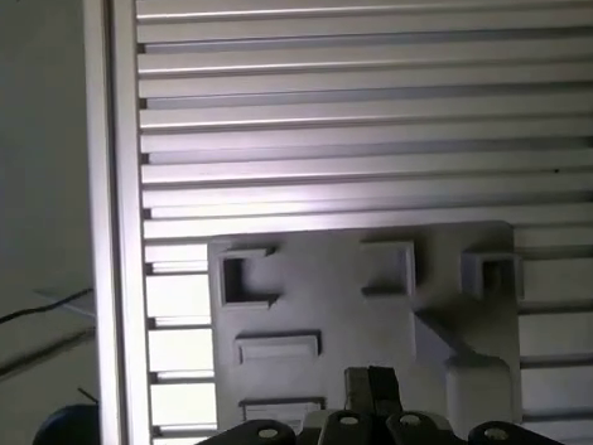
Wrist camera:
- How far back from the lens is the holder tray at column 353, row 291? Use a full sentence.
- Seen from the camera, the holder tray at column 353, row 291 lies at a depth of 13.7 inches.
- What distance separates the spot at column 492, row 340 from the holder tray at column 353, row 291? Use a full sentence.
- Taking depth into account, the spot at column 492, row 340 and the holder tray at column 353, row 291 are 4.1 inches apart.
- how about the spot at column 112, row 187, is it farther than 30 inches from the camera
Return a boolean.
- false
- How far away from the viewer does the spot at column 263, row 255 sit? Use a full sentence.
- From the viewpoint of this photo, the spot at column 263, row 255 is 12.5 inches away.
